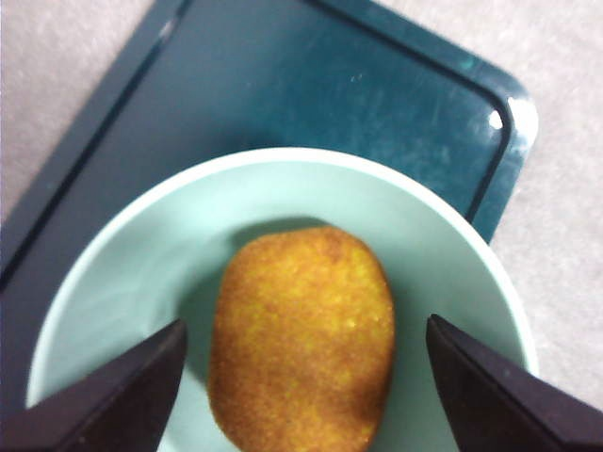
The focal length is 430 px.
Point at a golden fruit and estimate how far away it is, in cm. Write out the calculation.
Position in the image: (301, 338)
Edges: (212, 338), (394, 338)
Size in the image = 394 - 212 = 182 px
True size ~ 5.4 cm
Depth = focal length * true size / size in the image = 430 * 5.4 / 182 = 12.8 cm
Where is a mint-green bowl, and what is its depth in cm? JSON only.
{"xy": [140, 274], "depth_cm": 12.4}
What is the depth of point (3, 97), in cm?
16.7
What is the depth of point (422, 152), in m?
0.176
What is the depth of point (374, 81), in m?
0.180
